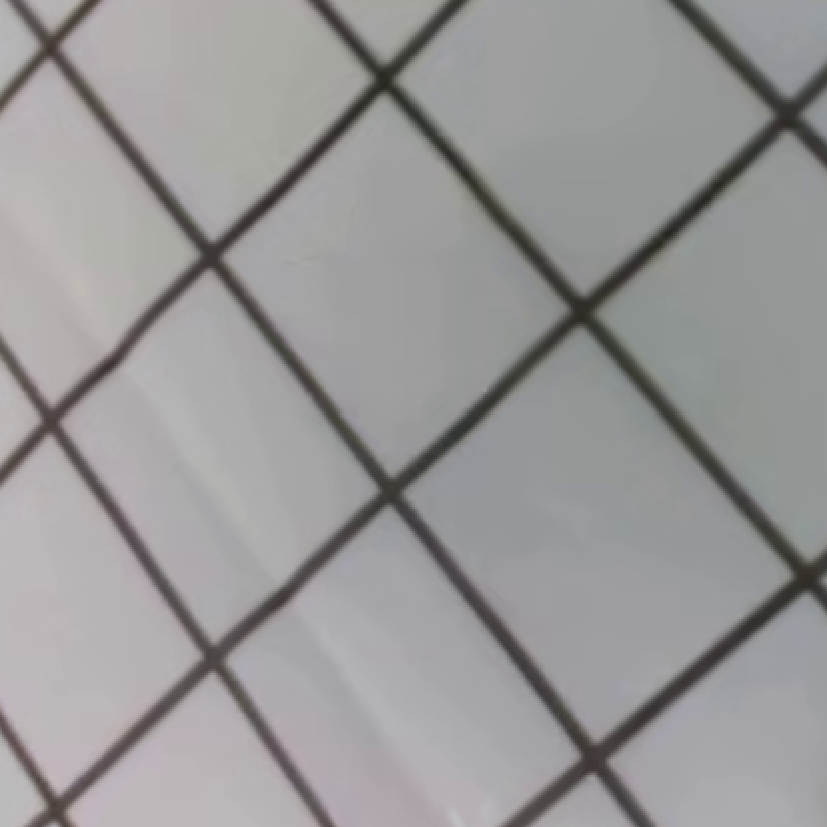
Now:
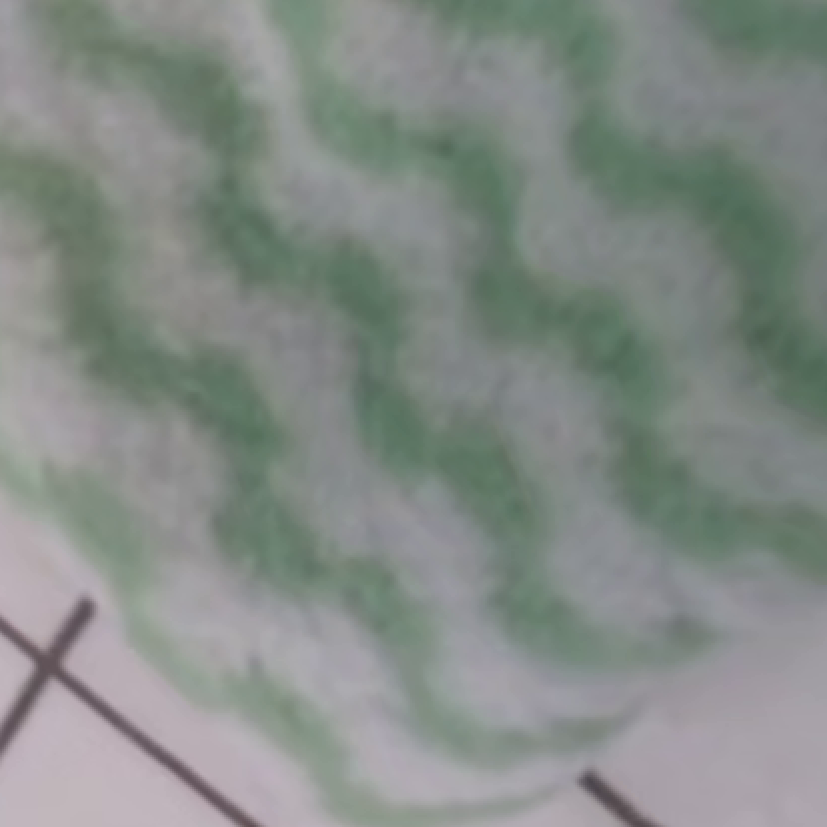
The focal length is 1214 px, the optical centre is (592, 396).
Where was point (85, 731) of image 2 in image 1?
out of view
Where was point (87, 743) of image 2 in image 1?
out of view
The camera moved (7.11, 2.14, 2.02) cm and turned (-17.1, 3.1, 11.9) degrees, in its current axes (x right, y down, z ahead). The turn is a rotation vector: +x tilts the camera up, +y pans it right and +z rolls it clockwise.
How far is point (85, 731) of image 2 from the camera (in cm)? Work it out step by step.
Same point in image 1: out of view, so can't triangulate
Depth by eye ≈ 18.4 cm
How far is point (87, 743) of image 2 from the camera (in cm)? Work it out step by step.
Same point in image 1: out of view, so can't triangulate
Depth by eye ≈ 18.5 cm
